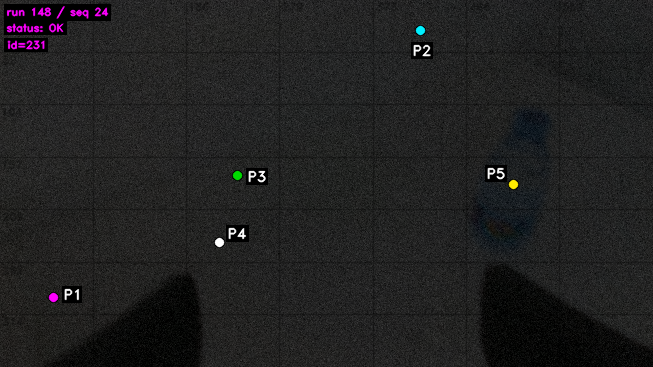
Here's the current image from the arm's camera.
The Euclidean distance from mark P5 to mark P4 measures 33.6 cm.
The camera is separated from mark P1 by 51.4 cm.
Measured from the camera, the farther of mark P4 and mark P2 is mark P2.
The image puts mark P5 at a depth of 44.5 cm.
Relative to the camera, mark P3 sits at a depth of 64.5 cm.
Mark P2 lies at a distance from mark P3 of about 37.1 cm.
